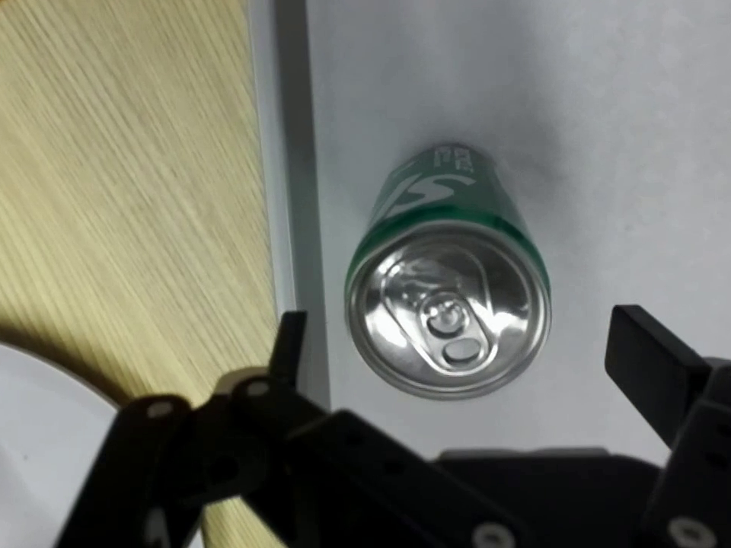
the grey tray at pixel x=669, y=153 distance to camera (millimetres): 222
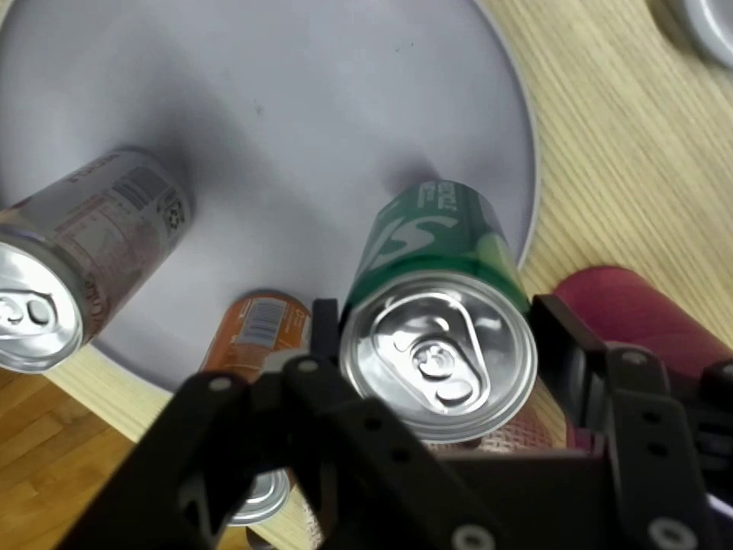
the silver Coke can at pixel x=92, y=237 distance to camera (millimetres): 197
